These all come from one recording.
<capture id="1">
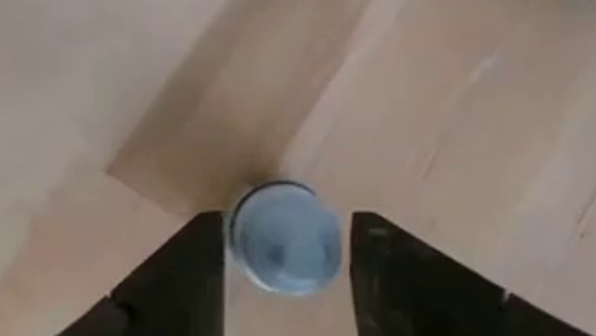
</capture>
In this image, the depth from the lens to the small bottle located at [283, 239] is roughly eleven centimetres.
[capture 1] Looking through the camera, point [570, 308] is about fifteen centimetres away.
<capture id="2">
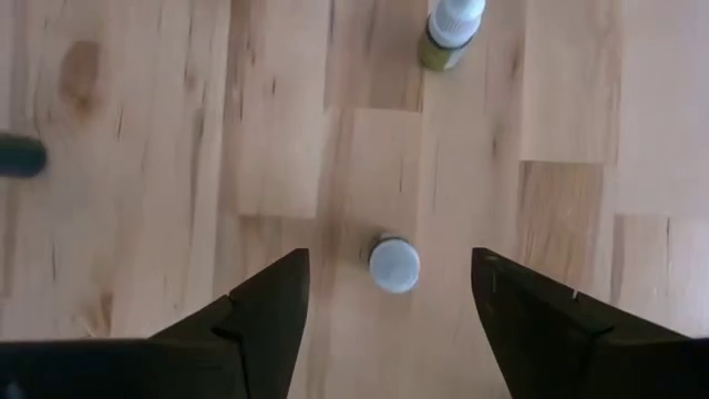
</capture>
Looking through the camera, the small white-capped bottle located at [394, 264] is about twelve centimetres away.
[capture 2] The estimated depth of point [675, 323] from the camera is sixteen centimetres.
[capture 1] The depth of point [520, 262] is fifteen centimetres.
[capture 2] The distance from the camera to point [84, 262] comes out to sixteen centimetres.
